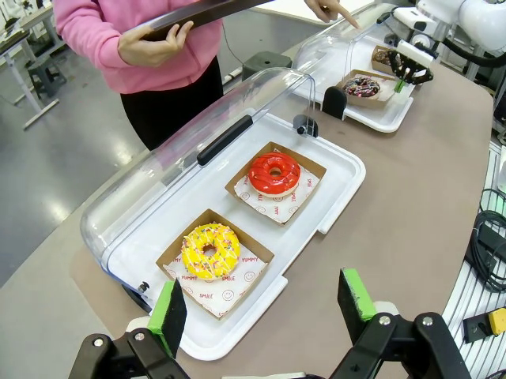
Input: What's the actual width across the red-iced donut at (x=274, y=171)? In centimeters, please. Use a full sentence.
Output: A gripper closing on the red-iced donut at (x=274, y=171) needs an opening of about 8.9 cm.
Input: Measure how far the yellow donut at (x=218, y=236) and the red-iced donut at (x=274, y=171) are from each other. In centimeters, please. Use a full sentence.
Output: The vector from the yellow donut at (x=218, y=236) to the red-iced donut at (x=274, y=171) has a length of 16.1 cm.
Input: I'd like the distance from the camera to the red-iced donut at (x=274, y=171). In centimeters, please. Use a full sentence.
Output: The red-iced donut at (x=274, y=171) appears at a camera distance of 51.9 cm.
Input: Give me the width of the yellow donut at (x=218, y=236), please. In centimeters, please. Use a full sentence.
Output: The physical width of the yellow donut at (x=218, y=236) comes out to 9.0 cm.
